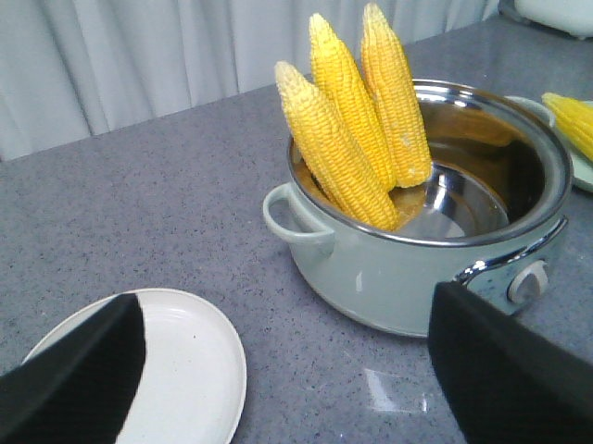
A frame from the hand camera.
Starting from the current fingertip position, how should the arm move in the gripper frame to reach the white plate located at (190, 397)?

About 7.8 centimetres to the left, 21.9 centimetres down and 19.5 centimetres forward.

Starting from the current fingertip position, how should the arm move in the gripper frame to reach the corn located at (387, 76)?

About 10.0 centimetres to the right, 2.1 centimetres up and 35.0 centimetres forward.

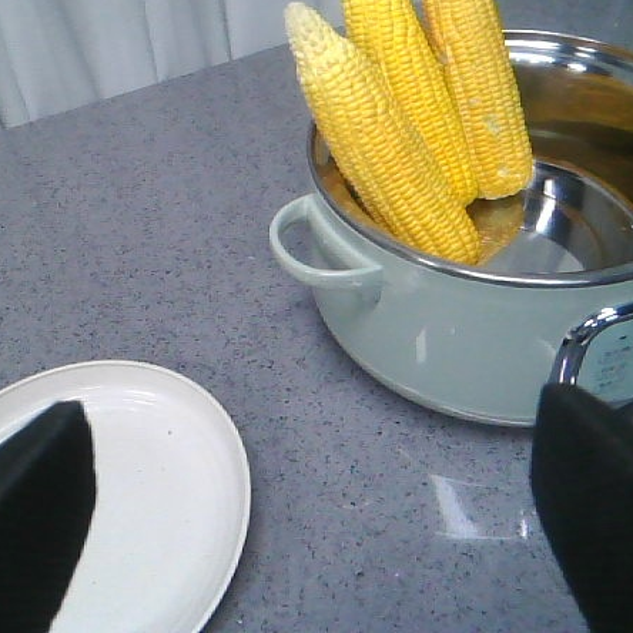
Starting from the current fingertip position, how should the arm move in the gripper frame to reach the white plate located at (158, 562)?

About 7.9 centimetres to the left, 21.0 centimetres down and 18.4 centimetres forward.

